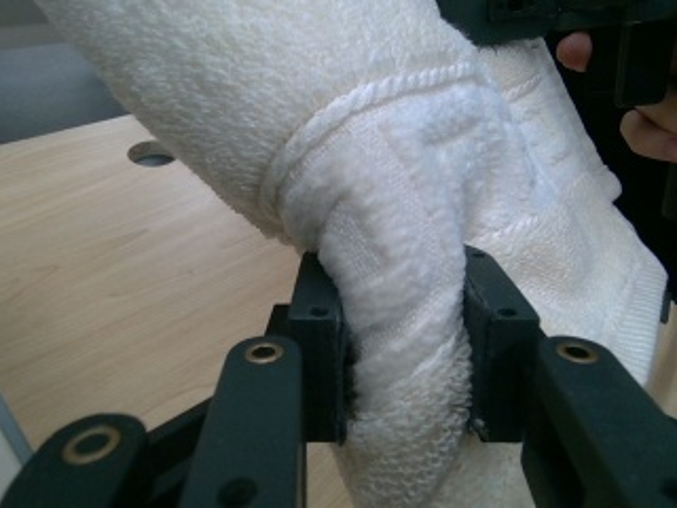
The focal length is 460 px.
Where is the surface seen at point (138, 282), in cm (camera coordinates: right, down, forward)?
(-14.9, 2.1, 34.4)

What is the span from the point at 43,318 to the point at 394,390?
12.12 inches

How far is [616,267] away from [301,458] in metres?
0.163

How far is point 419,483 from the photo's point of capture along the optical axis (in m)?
0.083

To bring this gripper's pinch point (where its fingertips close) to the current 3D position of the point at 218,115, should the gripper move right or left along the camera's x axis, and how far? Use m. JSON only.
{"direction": "left", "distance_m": 0.034}

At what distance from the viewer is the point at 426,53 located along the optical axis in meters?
0.095

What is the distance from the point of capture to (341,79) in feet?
0.280

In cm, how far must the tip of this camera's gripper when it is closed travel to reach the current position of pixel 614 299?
10.3

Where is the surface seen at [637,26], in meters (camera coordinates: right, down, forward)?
(0.119, -0.091, 0.179)

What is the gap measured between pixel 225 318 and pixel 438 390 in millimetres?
268

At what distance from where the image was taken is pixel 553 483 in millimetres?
67

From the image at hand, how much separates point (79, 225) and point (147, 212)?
5.3cm

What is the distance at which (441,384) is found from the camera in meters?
0.083

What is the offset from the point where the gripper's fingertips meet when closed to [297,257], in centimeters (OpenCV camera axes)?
(-4.6, -0.5, 27.3)

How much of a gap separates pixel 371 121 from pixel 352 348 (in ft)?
0.140

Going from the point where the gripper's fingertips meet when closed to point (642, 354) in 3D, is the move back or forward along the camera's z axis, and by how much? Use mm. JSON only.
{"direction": "forward", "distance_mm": 50}

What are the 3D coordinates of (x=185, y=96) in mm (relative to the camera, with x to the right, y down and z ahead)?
(-28, -29, 85)

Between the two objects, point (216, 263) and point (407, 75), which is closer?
point (407, 75)

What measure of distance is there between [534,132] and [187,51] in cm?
14.2

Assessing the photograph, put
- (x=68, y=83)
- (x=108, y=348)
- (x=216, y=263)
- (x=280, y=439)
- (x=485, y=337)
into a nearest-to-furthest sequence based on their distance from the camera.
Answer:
(x=280, y=439) → (x=485, y=337) → (x=108, y=348) → (x=216, y=263) → (x=68, y=83)

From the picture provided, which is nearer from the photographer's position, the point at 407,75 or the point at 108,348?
the point at 407,75

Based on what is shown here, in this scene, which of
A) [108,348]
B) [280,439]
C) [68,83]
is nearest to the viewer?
[280,439]

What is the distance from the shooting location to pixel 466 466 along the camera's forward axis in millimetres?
86

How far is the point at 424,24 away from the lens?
9.6 centimetres

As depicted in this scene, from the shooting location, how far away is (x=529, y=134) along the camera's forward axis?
0.176 metres

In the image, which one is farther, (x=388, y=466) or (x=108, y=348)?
(x=108, y=348)

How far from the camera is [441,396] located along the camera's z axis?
8.3cm
